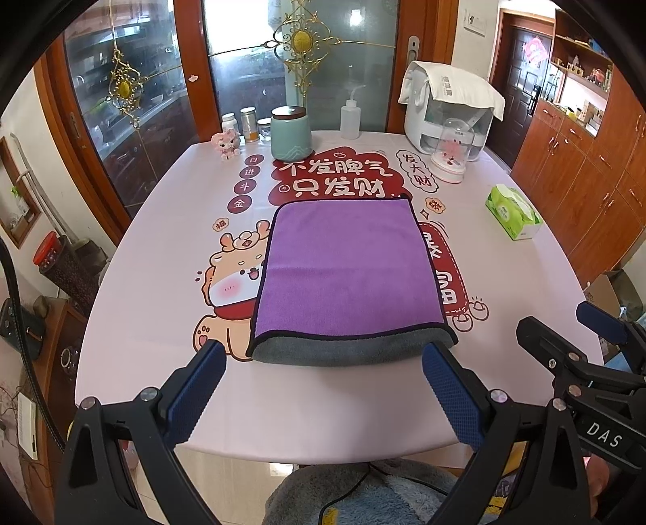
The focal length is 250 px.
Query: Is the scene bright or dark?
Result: Bright
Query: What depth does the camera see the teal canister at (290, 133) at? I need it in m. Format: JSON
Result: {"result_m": 0.539}
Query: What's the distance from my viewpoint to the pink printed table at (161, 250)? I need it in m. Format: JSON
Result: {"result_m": 0.436}
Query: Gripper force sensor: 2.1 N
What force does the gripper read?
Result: 2.1 N
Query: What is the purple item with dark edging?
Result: It is a purple cloth or towel laid flat on the table.
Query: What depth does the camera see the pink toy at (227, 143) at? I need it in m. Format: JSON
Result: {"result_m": 0.608}
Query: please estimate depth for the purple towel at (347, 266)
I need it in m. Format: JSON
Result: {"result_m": 0.405}
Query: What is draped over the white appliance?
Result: A white cloth
